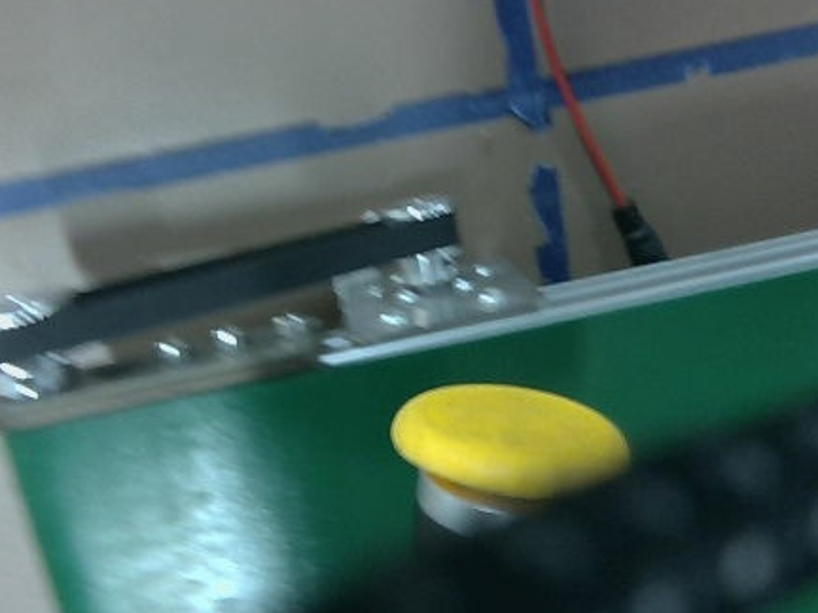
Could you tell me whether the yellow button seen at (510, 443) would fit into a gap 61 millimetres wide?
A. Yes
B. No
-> A. Yes
